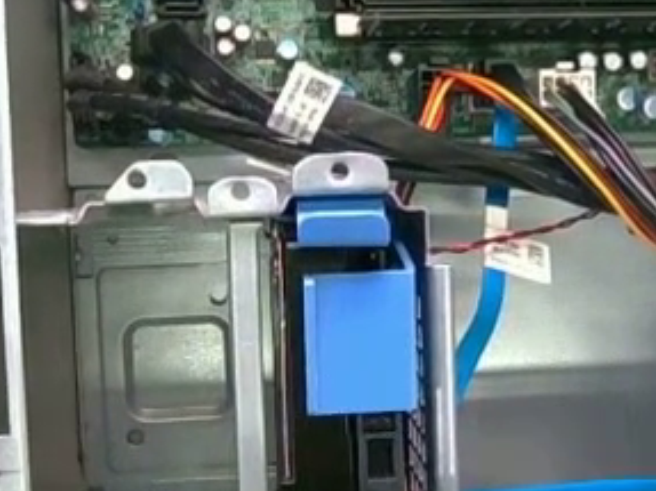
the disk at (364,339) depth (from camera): 16.7 centimeters
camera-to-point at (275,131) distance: 24.3 centimeters
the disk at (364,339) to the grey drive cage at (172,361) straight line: 16.4 centimeters
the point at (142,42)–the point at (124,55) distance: 3.3 centimeters
